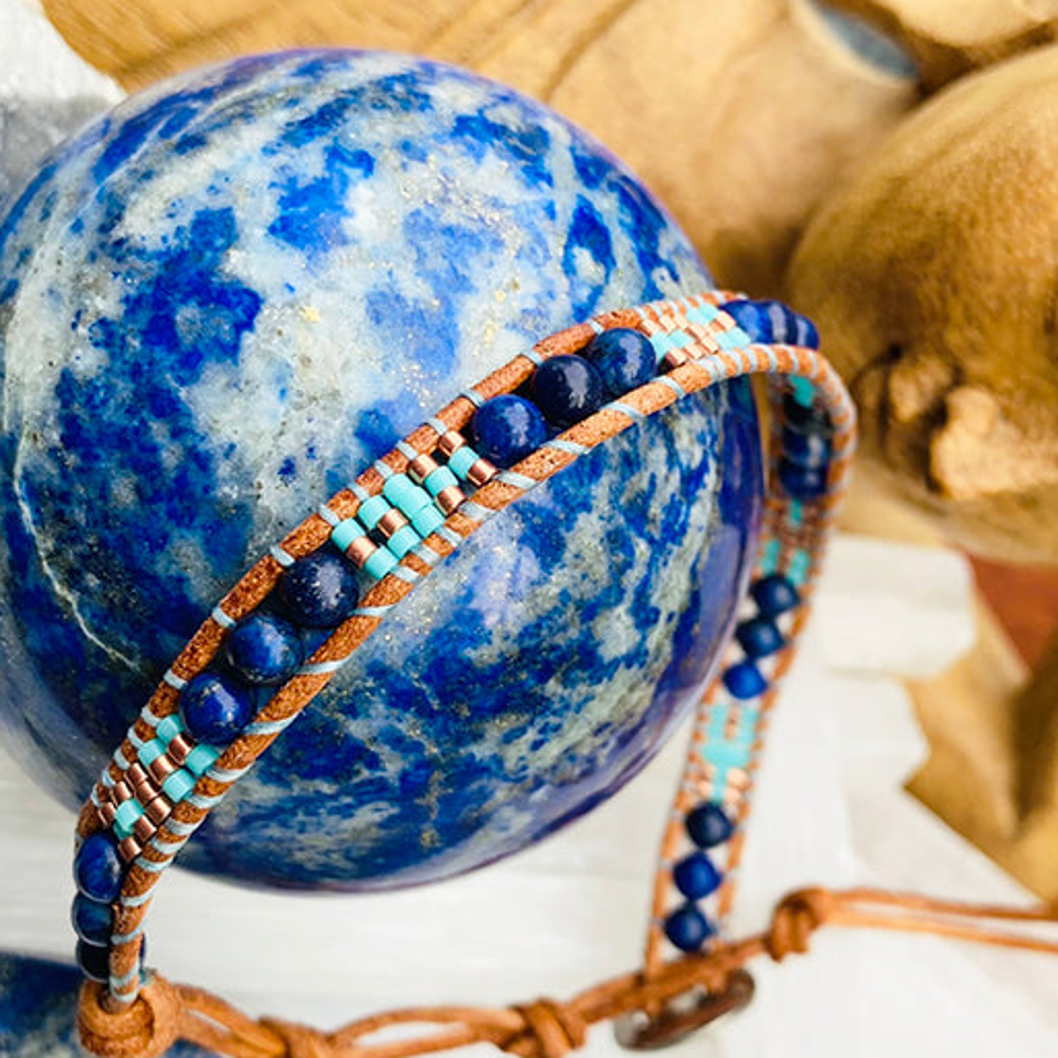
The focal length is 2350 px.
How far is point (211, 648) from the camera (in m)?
0.150
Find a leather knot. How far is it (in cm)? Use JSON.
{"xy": [130, 1021], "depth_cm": 16.7}
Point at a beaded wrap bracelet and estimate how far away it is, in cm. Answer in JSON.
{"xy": [438, 522], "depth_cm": 14.8}
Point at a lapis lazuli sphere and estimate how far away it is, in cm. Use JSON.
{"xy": [277, 399], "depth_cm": 15.1}
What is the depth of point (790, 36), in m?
0.232
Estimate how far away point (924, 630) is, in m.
0.245
